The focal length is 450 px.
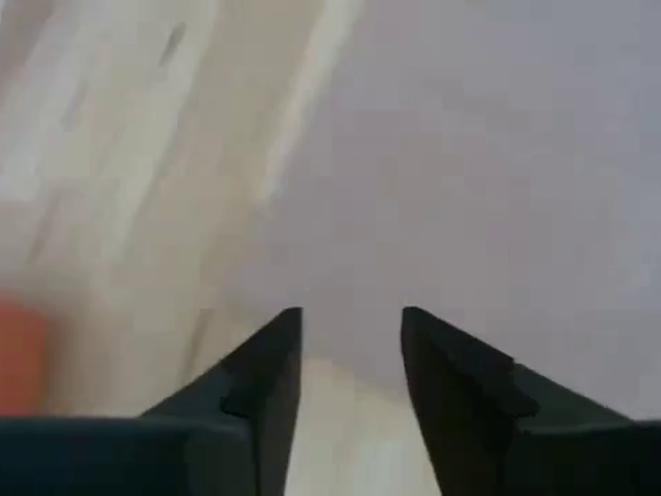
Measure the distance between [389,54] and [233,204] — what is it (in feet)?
0.308

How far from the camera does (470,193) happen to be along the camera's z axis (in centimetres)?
18.8

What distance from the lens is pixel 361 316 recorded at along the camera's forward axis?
7.07 inches

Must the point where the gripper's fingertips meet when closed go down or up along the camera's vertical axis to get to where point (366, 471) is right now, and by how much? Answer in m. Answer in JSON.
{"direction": "down", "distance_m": 0.067}

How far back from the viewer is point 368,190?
0.187m

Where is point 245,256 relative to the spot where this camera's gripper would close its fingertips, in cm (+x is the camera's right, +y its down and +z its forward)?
(-4.0, -1.7, 7.1)

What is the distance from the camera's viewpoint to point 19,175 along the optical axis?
181mm

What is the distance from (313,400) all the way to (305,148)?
103 millimetres

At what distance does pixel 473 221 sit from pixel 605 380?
8.1cm

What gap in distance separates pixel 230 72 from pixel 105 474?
18.4 centimetres

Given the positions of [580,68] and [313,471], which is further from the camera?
[580,68]

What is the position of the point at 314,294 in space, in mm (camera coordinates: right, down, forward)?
(-7, 19, 180)

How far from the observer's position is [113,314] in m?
0.175

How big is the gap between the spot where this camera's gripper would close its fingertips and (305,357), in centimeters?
7.2

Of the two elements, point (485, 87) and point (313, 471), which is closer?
point (313, 471)

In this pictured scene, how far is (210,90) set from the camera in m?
0.190

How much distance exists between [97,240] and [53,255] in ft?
0.062

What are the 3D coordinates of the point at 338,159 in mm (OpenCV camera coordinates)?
(3, -37, 188)

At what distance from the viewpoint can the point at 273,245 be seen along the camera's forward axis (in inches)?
7.16

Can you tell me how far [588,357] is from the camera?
180 mm

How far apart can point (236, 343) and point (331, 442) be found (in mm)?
54

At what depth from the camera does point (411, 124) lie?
0.191 metres

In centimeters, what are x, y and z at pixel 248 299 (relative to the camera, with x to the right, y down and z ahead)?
(-3.3, 2.1, 17.8)

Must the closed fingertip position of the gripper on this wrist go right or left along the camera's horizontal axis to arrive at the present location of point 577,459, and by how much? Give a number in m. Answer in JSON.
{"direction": "right", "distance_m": 0.021}
